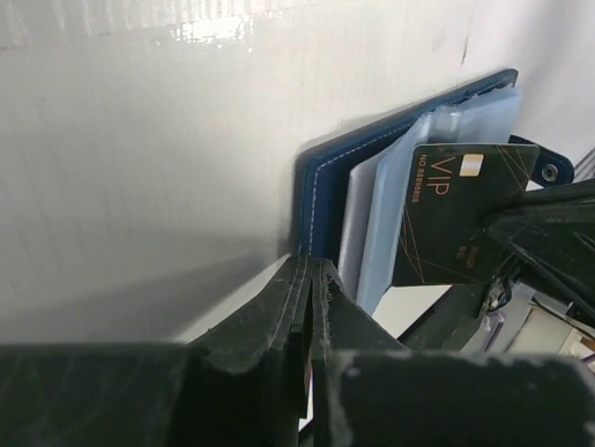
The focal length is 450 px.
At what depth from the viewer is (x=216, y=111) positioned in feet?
0.36

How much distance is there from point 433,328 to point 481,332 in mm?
199

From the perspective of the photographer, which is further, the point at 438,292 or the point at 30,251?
the point at 438,292

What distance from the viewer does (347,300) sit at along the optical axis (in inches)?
4.04

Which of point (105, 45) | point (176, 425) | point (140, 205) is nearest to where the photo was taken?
point (176, 425)

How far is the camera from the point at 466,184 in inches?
7.50

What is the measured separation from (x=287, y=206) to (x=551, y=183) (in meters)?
0.17

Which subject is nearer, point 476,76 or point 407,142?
point 407,142

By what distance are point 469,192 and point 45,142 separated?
0.16m

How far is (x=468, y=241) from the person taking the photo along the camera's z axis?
0.21m

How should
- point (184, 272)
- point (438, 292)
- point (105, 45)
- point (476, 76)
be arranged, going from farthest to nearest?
point (438, 292), point (476, 76), point (184, 272), point (105, 45)

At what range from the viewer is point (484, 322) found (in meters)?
0.51

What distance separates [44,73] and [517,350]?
96.2 centimetres

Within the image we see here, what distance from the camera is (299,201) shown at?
0.489 feet

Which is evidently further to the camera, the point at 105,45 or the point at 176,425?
the point at 105,45

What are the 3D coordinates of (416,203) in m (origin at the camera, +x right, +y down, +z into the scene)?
(0.051, -0.008, 0.191)

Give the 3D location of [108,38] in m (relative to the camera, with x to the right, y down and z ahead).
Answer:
(-0.034, -0.034, 0.084)

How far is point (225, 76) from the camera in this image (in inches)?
4.15

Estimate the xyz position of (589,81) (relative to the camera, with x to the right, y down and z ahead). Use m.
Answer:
(0.255, -0.124, 0.371)

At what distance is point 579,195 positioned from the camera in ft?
0.63

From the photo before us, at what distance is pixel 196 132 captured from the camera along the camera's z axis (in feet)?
0.35

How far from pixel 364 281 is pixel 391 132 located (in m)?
0.06

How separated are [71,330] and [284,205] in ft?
0.22
